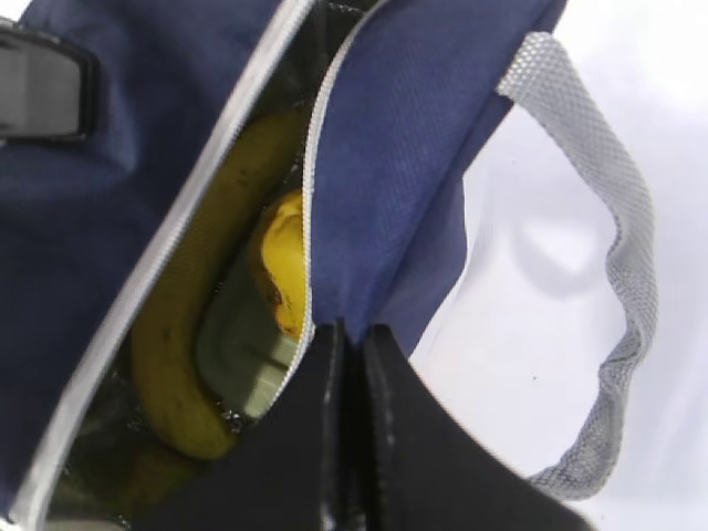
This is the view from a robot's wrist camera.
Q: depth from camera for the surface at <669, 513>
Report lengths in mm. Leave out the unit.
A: 298
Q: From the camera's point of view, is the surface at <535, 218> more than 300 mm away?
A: yes
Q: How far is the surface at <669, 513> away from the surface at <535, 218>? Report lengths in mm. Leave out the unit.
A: 188
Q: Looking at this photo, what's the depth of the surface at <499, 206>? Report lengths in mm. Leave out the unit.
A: 380
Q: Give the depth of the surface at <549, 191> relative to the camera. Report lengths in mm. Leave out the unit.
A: 379
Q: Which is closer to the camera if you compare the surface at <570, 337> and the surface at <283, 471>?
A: surface at <283, 471>
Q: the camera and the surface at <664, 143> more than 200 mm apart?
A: yes
